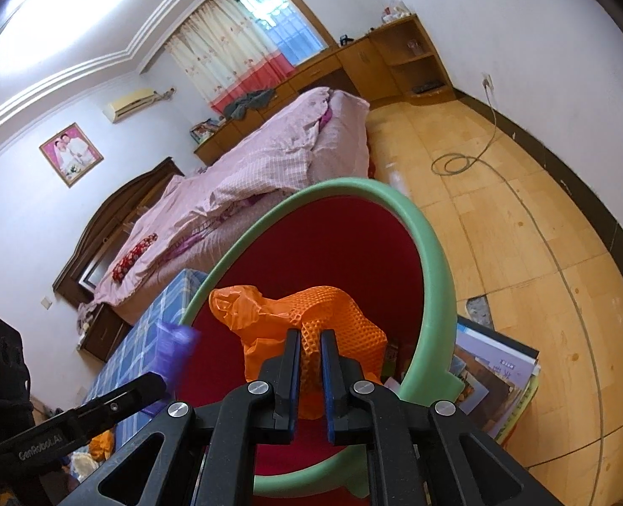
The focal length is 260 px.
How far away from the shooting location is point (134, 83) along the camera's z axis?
2.445 meters

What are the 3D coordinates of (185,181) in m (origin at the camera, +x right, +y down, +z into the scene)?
(-1.328, -0.773, 2.459)

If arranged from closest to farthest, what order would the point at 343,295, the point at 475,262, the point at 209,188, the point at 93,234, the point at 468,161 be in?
the point at 343,295 → the point at 475,262 → the point at 468,161 → the point at 209,188 → the point at 93,234

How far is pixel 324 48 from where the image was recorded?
8.183 ft

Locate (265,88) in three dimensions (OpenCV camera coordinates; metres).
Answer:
(-0.569, -2.080, 2.782)

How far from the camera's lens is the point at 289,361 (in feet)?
0.302

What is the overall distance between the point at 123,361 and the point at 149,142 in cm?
326.3

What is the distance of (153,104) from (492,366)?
4.155 meters

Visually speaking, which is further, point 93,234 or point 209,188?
point 93,234

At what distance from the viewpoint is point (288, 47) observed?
2564mm

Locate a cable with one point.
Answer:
[456, 164]

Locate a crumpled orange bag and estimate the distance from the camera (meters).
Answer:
(275, 314), 0.127 meters

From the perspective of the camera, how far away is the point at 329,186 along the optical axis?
216 millimetres

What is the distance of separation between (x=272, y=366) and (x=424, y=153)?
1.545 m

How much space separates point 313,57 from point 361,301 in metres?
3.301

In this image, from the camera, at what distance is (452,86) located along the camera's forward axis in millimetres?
1577

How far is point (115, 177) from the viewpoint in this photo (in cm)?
215.3

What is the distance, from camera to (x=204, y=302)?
0.256 metres

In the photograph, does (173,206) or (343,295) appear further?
(173,206)
